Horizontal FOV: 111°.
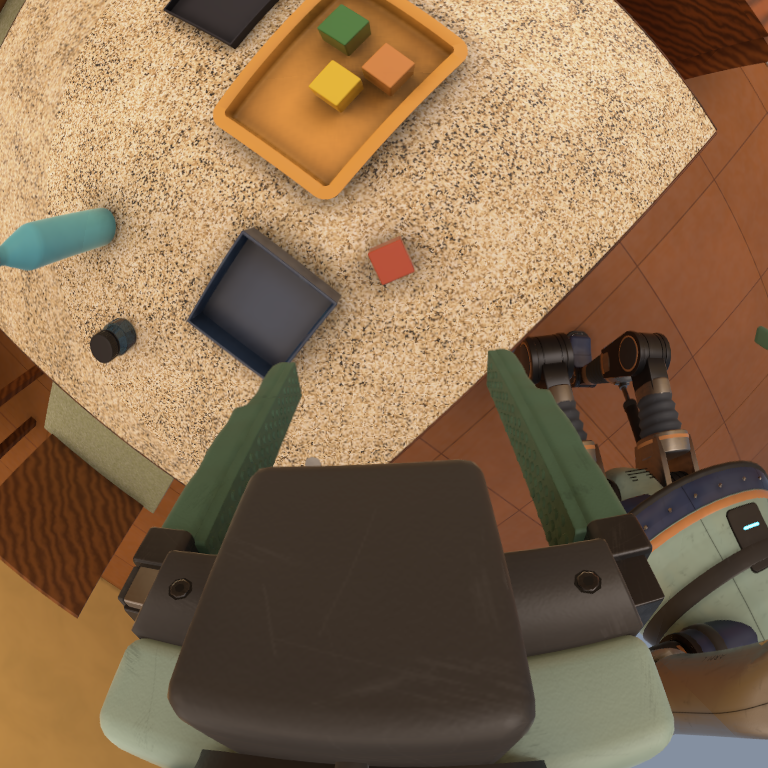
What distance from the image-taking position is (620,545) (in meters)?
0.066

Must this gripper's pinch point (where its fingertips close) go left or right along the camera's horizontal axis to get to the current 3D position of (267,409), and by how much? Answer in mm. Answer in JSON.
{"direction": "left", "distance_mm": 43}

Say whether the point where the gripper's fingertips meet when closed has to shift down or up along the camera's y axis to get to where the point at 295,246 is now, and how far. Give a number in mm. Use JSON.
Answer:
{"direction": "up", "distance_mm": 160}

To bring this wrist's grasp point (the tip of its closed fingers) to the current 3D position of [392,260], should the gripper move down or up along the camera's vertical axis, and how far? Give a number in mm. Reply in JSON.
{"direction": "up", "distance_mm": 129}

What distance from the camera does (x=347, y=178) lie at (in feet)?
1.265

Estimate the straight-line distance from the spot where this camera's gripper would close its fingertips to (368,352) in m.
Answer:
0.345

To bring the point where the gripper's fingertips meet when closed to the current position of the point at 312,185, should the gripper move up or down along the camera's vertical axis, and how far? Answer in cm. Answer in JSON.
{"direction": "up", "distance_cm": 21.0}

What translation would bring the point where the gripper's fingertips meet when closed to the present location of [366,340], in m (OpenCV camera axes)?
(-0.026, -0.051, 0.335)

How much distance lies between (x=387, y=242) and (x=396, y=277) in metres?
0.044

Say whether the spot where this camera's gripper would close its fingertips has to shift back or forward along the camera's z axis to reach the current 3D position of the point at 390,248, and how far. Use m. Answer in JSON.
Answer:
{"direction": "forward", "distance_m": 0.242}

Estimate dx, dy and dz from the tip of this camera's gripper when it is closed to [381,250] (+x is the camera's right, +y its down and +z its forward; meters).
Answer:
(-0.006, -0.139, 0.244)

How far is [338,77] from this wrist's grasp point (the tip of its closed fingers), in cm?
34.9

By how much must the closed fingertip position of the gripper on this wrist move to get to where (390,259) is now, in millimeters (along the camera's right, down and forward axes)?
(4, -130, 248)

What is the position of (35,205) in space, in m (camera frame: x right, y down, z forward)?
(-0.543, -0.278, 0.405)

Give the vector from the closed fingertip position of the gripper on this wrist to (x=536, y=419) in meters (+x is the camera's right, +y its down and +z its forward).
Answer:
(0.042, 0.015, -0.057)

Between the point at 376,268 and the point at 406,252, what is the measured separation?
0.122 ft

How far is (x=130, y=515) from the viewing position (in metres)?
1.025

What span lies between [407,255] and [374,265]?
0.038m

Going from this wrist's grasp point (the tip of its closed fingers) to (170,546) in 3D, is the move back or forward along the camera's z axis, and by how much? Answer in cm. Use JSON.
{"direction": "back", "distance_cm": 9.5}

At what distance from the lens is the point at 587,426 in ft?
4.678
